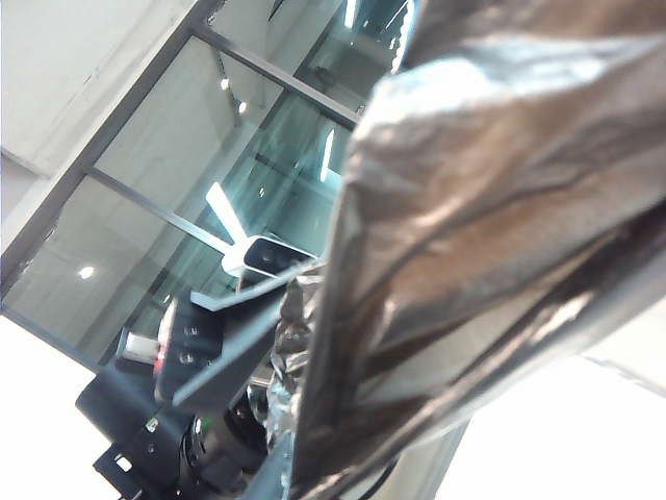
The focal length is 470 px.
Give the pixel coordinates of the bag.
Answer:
(489, 208)

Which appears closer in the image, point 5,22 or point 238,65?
point 5,22

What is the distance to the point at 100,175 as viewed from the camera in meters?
2.779

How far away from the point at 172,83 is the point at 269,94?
97.4 centimetres

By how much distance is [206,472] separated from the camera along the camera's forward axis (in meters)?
0.257

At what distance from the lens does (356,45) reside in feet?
12.434

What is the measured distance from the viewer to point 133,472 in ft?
0.909

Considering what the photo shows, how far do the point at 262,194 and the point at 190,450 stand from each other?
3.493m

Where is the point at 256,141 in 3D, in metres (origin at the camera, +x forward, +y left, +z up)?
(3.789, 0.661, 0.859)

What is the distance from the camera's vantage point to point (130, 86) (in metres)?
2.706

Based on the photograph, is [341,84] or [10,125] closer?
[10,125]

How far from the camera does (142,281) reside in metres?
3.675

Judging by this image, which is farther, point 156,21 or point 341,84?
point 341,84

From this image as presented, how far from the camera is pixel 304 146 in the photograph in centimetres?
365.9

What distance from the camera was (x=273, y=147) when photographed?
3.743 m

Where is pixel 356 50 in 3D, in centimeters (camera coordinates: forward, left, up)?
(378.1, -13.8, 157.6)

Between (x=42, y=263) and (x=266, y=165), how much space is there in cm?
167.9

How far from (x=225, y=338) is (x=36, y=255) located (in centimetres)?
297.3
